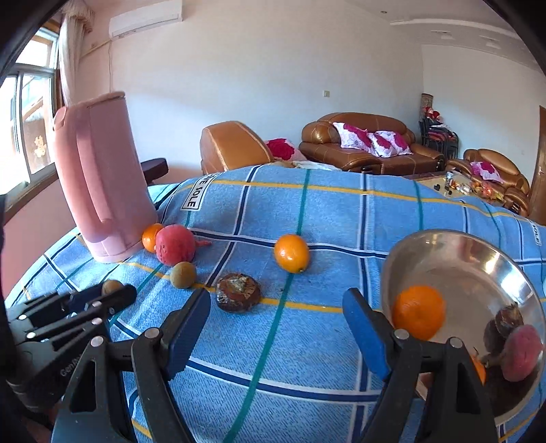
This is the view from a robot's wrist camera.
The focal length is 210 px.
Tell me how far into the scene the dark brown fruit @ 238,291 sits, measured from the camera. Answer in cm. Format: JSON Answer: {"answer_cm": 17.4}
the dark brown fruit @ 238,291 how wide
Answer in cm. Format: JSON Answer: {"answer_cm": 3.9}
